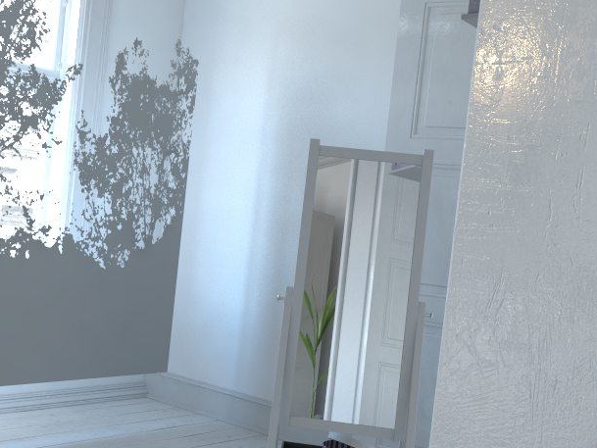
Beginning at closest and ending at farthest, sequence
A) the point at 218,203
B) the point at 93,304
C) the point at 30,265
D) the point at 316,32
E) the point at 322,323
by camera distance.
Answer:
the point at 322,323 → the point at 30,265 → the point at 93,304 → the point at 316,32 → the point at 218,203

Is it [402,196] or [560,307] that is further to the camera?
[402,196]

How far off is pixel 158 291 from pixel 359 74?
1550mm

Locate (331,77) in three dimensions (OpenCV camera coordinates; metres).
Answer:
(0.17, -0.76, 4.61)

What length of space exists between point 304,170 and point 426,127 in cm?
84

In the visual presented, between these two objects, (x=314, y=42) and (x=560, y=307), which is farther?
(x=314, y=42)

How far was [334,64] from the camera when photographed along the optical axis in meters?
4.60

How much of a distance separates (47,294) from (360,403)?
1610 mm

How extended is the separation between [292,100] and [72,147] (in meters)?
1.23

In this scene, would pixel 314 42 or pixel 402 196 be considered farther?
pixel 314 42

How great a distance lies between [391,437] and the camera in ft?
11.0

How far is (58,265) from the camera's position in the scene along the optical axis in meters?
4.08

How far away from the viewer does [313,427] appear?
3.38m

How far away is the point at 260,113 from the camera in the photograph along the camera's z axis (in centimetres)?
489

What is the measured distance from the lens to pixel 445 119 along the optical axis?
402 centimetres

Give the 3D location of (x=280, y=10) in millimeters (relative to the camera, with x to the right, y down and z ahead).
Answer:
(-100, -1180, 4850)

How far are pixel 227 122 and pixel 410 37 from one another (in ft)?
4.36

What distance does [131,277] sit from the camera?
445cm

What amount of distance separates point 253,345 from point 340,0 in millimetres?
1910

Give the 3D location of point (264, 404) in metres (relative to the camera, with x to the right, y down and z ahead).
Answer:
(-0.19, 0.98, 4.70)

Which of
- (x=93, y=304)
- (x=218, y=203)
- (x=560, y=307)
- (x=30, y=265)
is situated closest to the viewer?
(x=560, y=307)

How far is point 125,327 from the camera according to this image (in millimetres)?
4449

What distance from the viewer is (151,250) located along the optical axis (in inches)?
179
